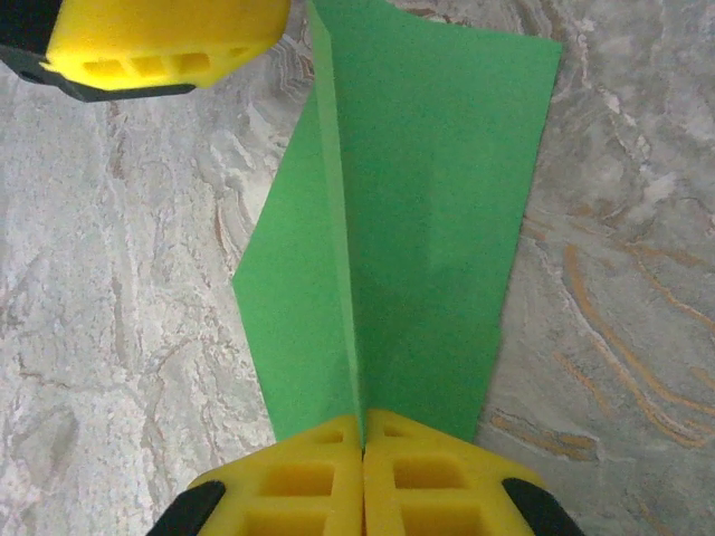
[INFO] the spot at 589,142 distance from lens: 0.127m
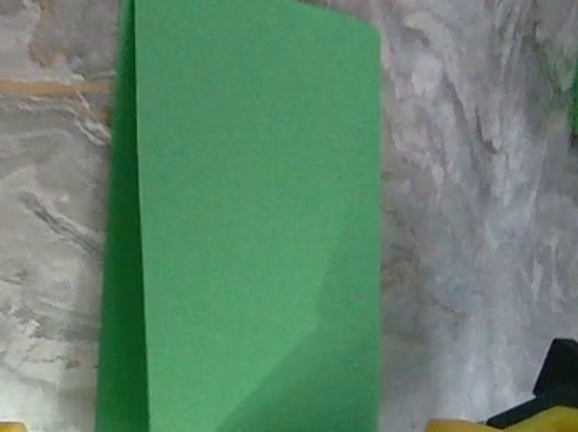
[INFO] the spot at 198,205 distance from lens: 0.137m
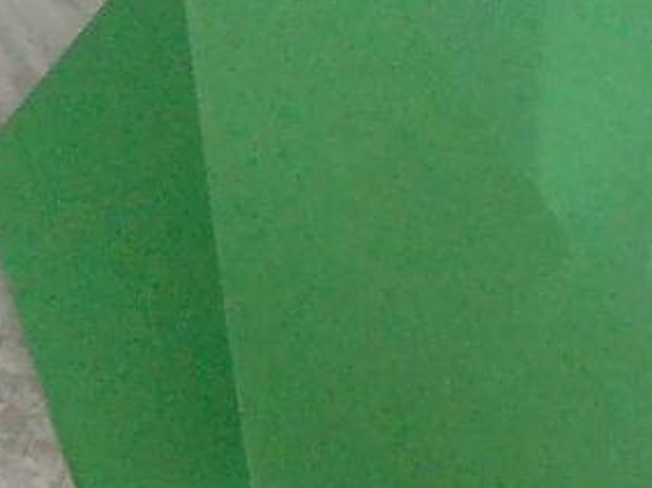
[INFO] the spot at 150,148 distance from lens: 0.129m
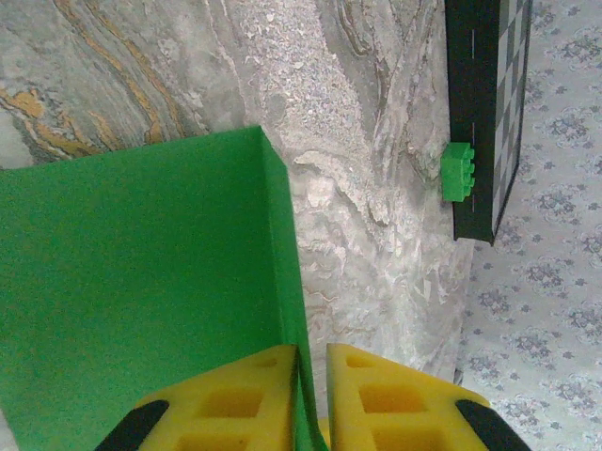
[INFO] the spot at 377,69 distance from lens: 0.214m
